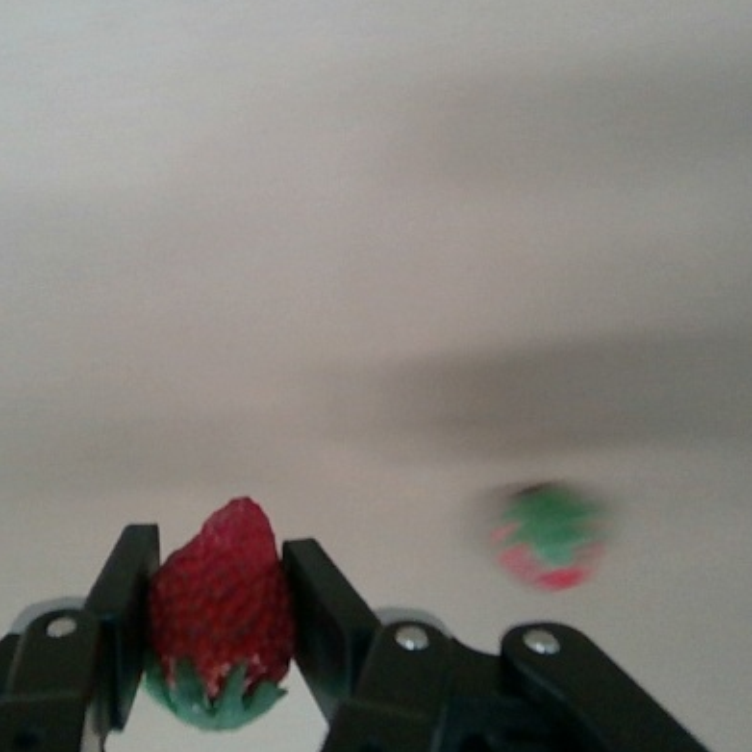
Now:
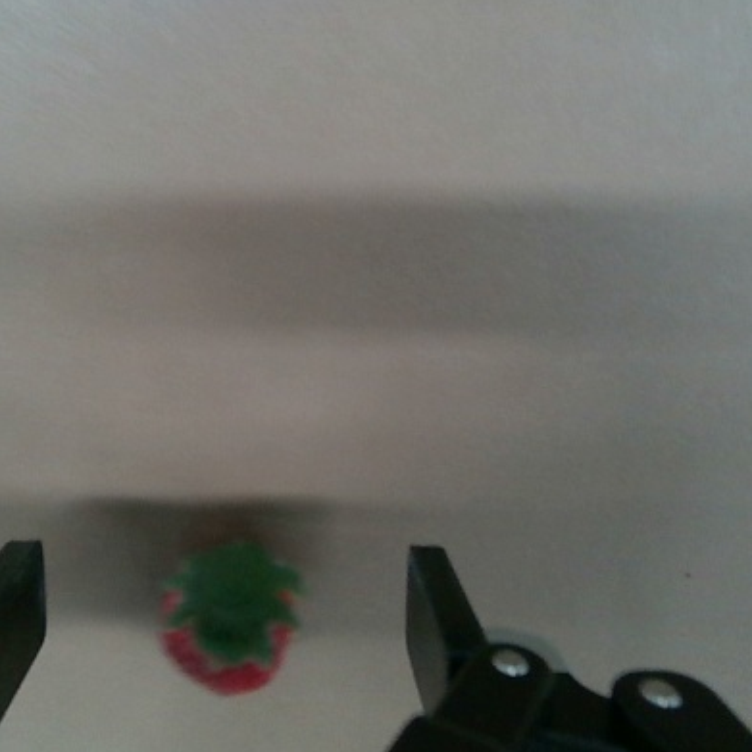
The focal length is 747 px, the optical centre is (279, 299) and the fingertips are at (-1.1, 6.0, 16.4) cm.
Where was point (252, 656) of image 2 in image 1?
[570, 561]
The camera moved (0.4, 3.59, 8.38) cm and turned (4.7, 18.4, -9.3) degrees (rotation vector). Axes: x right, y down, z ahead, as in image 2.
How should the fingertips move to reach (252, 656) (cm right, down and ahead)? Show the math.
In image 1: (570, 561)
Lens distortion: small, but there's too little parallax to triangulate reliably
Depth ≈ 16.1 cm
Right of the camera = (x − centre x) × depth / focal length = (252 − 279) × 16.1 / 747 = -0.6 cm
Down from the camera = (y − centre y) × depth / focal length = (656 − 299) × 16.1 / 747 = 7.7 cm
From the fingertips = (right, down, depth) − fingertips = (-0.6, 7.7, 16.1) − (-1.1, 6.0, 16.4) = (0.5, 1.7, -0.3) cm
Would closing now pinch that exact spot? maybe
